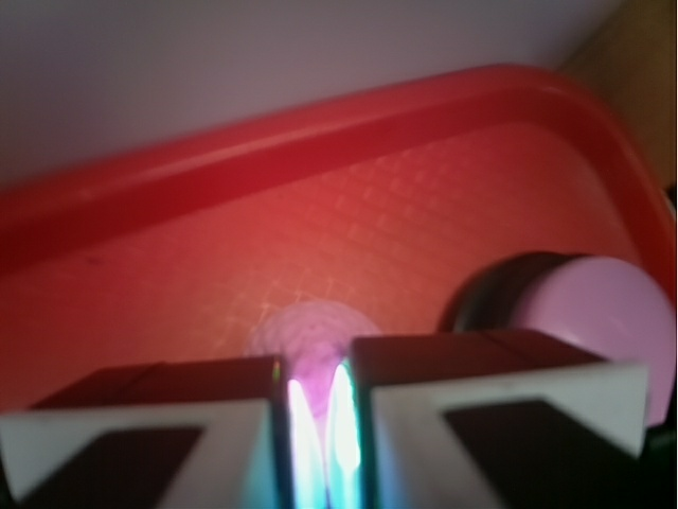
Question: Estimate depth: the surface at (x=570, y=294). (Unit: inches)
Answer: Depth: 3.7 inches.

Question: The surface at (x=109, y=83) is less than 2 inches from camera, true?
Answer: No

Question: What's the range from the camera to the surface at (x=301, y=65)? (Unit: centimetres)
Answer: Somewhere near 10.9 centimetres.

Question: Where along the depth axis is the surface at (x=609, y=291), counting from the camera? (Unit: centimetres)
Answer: Looks like 9.7 centimetres.

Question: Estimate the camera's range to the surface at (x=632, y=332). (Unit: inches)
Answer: The surface at (x=632, y=332) sits about 3.7 inches away.

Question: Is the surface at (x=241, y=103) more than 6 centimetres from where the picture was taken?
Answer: Yes

